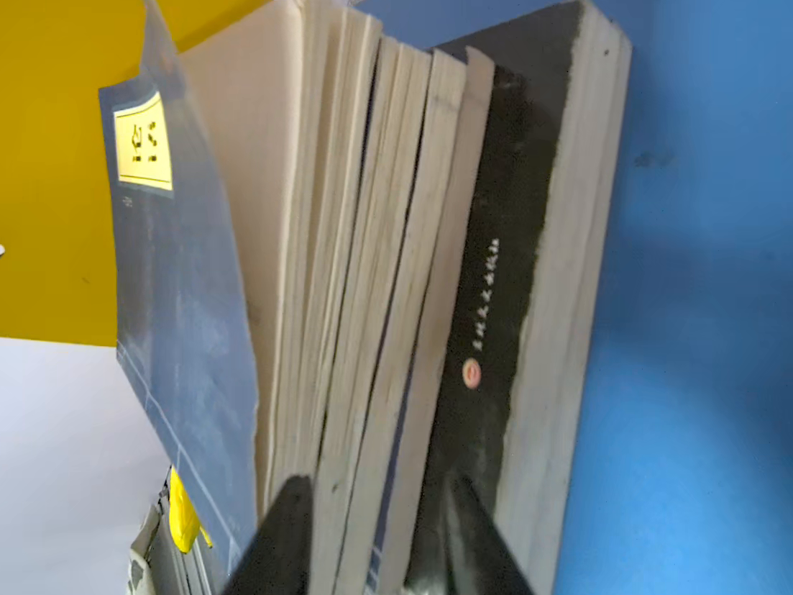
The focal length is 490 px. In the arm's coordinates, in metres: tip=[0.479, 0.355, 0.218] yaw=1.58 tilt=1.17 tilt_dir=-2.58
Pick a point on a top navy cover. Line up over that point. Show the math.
Top navy cover: pixel (179, 273)
Going straight down, the gripper lands at: (368, 503)
Gap right in the picture ≈ -0.070 m
Gap up in the picture ≈ 0.060 m
Picture right, in the arm's axes = (cos(yaw), sin(yaw)) = (cos(1.58), sin(1.58)) = (-0.009, 1.000)
Picture up, in the arm's axes = (-sin(yaw), cos(yaw)) = (-1.000, -0.009)
Move = gap right × picture right + gap up × picture up = -0.070 × (-0.009, 1.000) + 0.060 × (-1.000, -0.009) = (-0.059, -0.071) m
New position = tip + move = (0.479, 0.355) + (-0.059, -0.071) = (0.420, 0.284) m
Distance to move = √((-0.059)² + (-0.071)²) = 0.092 m
Lined up before the move (within 0.02 m)? 0.092 ≥ 0.02, so no
